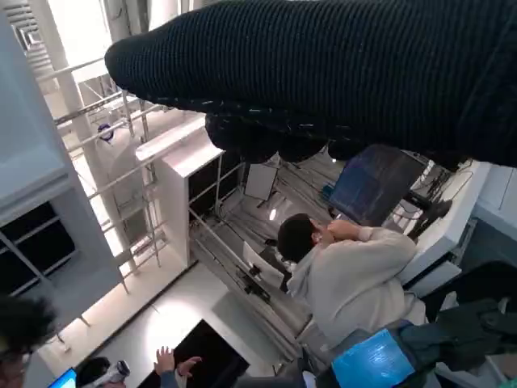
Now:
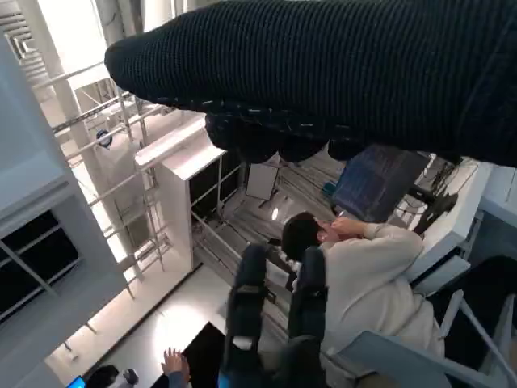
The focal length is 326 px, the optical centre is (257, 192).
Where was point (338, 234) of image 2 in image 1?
[334, 235]
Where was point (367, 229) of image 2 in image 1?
[362, 232]
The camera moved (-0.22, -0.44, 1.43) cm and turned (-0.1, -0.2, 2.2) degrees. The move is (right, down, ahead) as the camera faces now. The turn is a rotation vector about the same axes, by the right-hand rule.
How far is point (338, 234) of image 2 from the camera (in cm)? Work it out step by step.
Same point in image 1: (334, 235)
Lens distortion: small
Corrected for the turn = (334, 235) rotated by (0.1, 0.2, -2.2) degrees = (337, 231)
Shift in y = 231 − 234 = -3 px, too small to triangulate
Estimated depth ≈ 112.0 cm
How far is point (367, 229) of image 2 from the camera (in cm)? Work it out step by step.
Same point in image 1: (362, 232)
Lens distortion: small
Corrected for the turn = (362, 232) rotated by (0.1, 0.2, -2.2) degrees = (365, 227)
Shift in x = 365 − 367 = -2 px, too small to triangulate
Estimated depth ≈ 106.9 cm
